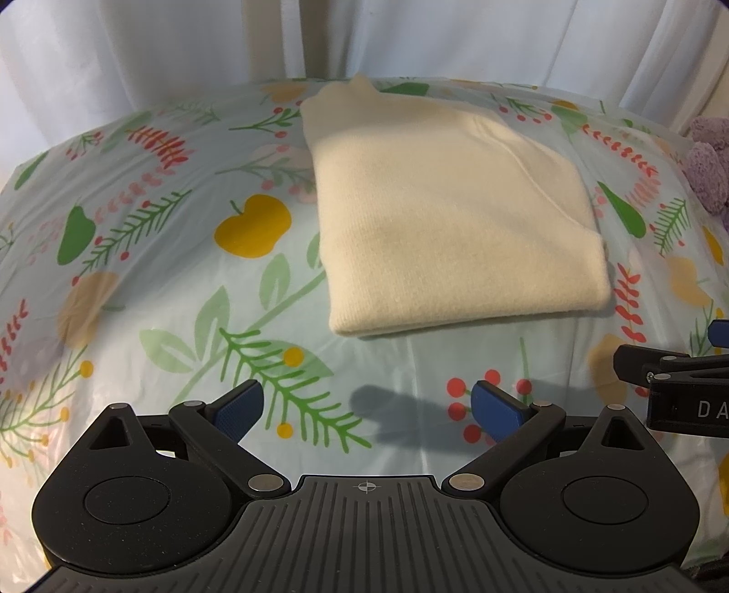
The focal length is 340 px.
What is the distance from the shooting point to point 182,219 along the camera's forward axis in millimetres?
257

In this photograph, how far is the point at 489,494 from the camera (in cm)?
5.7

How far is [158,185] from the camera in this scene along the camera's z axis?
11.09 inches

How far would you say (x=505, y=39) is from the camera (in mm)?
369

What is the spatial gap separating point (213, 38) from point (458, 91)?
0.326 meters

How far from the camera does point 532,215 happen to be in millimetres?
218

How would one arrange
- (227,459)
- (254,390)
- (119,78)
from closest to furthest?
(227,459)
(254,390)
(119,78)

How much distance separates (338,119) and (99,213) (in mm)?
271

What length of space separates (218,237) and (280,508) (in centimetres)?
23.9

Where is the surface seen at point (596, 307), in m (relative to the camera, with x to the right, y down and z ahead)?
(0.172, 0.005, 0.212)

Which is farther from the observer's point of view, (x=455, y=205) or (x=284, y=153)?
(x=284, y=153)

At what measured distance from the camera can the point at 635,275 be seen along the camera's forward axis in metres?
0.252

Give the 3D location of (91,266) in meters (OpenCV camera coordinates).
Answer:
(-0.258, -0.033, 0.243)

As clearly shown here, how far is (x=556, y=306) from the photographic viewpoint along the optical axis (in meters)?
0.206

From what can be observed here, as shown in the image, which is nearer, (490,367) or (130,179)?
(490,367)

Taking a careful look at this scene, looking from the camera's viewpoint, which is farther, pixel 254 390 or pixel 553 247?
pixel 553 247

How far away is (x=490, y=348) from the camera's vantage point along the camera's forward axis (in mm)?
215

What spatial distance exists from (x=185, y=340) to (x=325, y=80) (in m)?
0.340

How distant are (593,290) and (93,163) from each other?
1.808ft

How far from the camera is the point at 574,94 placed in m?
0.434

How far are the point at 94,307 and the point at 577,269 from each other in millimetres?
383

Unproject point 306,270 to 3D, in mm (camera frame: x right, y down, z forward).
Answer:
(-42, -22, 238)

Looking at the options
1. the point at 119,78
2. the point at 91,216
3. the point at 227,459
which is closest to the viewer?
the point at 227,459
